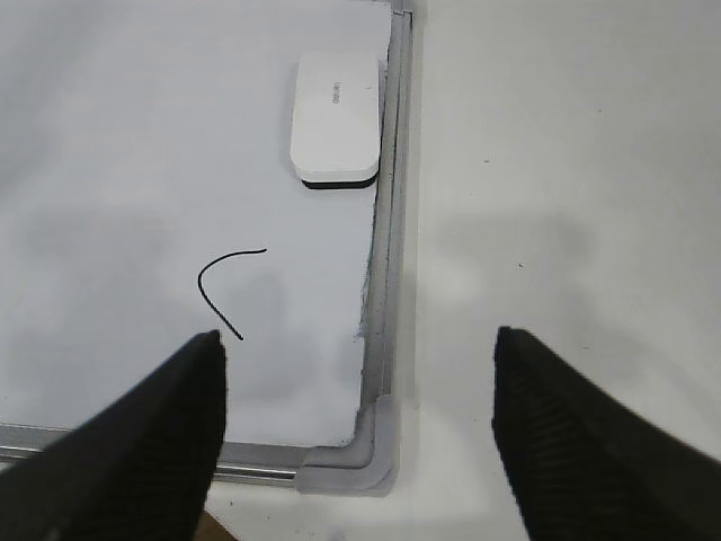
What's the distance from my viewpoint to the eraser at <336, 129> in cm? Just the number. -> 38
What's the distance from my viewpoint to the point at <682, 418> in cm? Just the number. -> 31
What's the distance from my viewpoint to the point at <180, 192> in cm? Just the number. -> 39
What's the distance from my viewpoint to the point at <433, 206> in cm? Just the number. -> 39
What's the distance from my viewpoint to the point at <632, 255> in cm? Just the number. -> 37
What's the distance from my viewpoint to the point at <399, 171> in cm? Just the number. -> 40
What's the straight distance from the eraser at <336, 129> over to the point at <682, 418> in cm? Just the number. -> 27
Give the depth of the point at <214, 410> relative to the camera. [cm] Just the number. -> 11
